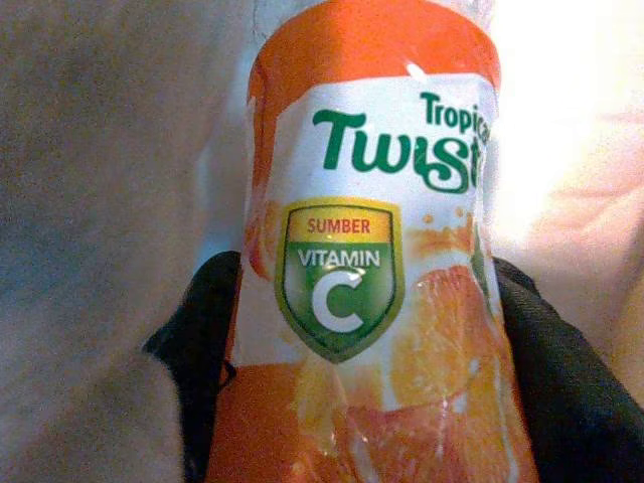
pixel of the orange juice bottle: (367,253)
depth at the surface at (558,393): 6 cm.
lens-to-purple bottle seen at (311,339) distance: Not in this picture.
